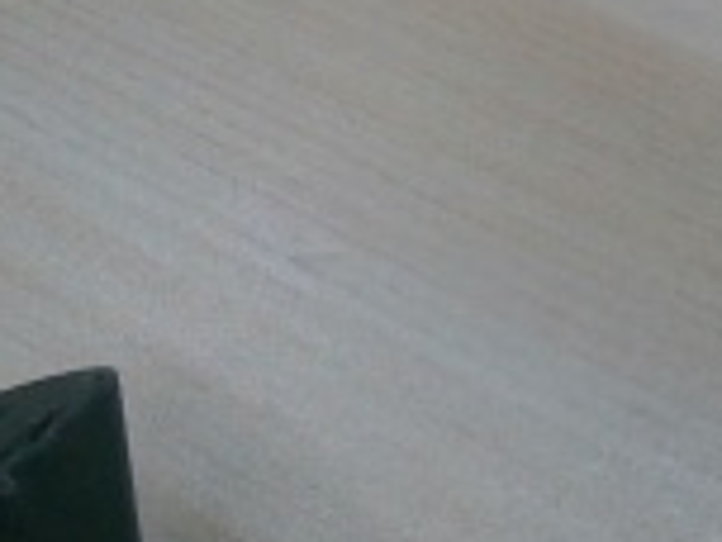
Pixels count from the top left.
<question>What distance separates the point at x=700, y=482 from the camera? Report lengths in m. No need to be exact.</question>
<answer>roughly 0.10 m</answer>
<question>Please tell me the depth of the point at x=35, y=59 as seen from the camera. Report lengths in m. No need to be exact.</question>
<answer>roughly 0.14 m</answer>
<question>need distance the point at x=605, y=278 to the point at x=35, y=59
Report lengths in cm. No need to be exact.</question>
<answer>roughly 8 cm</answer>
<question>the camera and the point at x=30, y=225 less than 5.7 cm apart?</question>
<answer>no</answer>
